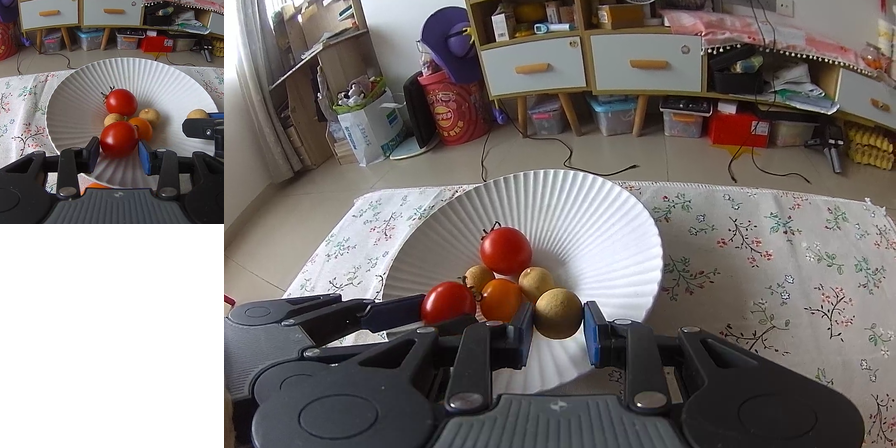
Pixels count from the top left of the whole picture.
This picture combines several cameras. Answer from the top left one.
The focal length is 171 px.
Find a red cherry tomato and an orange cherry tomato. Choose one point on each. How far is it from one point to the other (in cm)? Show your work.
Red cherry tomato: pixel (121, 102), depth ≈ 21.0 cm
Orange cherry tomato: pixel (141, 127), depth ≈ 18.4 cm
Offset across the image ≈ 3.6 cm
Depth offset = 21.0 − 18.4 = 2.6 cm
Total distance = √(offset across the image² + depth offset²) = √(3.6² + 2.6²) = 4.4 cm
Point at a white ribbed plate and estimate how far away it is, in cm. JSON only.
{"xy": [169, 83], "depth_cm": 25.3}
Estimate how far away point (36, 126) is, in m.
0.21
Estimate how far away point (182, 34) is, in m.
1.13
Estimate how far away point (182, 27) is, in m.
1.04
